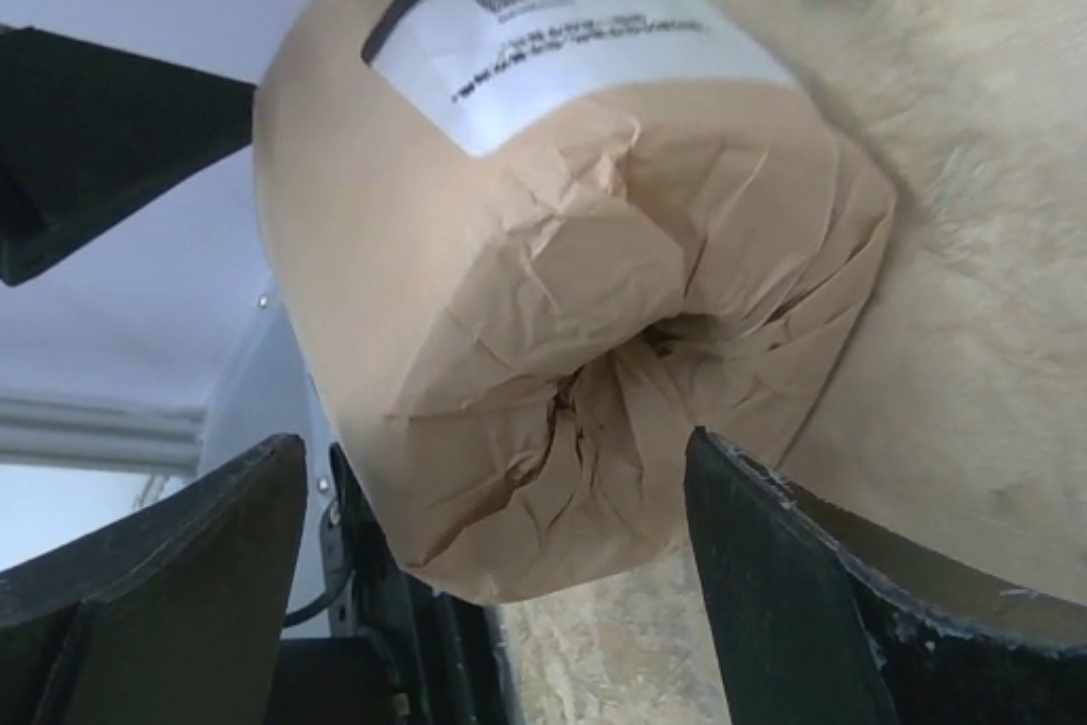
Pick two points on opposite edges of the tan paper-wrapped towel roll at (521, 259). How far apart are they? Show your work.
Real size ≈ 10.6 cm
Edges: (301, 340), (849, 140)
Size in the image = √((849 − 301)² + (340 − 140)²) = 583 px
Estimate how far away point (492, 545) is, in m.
0.152
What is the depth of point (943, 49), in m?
0.162
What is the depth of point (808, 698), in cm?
9.0
